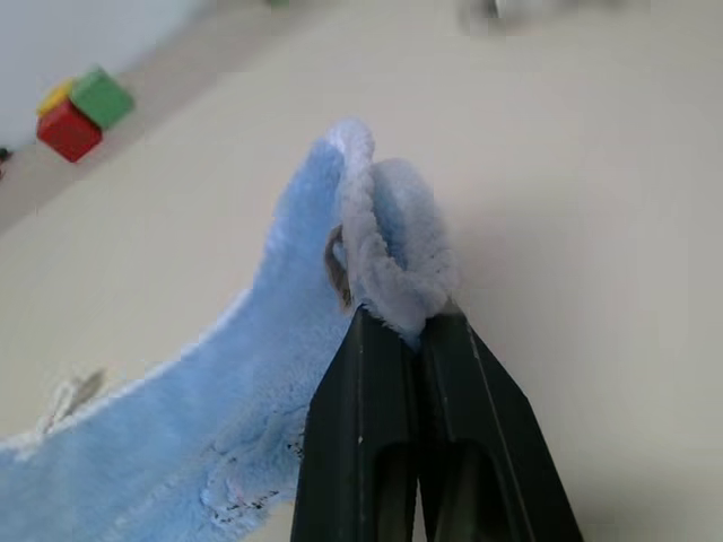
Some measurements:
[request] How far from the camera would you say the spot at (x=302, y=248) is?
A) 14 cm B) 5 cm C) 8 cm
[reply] A
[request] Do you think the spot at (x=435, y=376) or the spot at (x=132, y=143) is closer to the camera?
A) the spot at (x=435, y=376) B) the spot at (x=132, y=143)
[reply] A
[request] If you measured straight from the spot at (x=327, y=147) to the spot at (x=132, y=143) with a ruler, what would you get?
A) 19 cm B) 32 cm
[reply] B
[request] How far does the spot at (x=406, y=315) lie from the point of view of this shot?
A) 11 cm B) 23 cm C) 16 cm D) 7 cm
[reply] D
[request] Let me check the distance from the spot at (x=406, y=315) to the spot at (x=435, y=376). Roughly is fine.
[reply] 1 cm.
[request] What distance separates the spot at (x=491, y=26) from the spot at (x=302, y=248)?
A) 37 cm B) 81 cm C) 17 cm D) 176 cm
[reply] C
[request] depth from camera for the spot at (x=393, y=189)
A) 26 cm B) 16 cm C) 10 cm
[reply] C
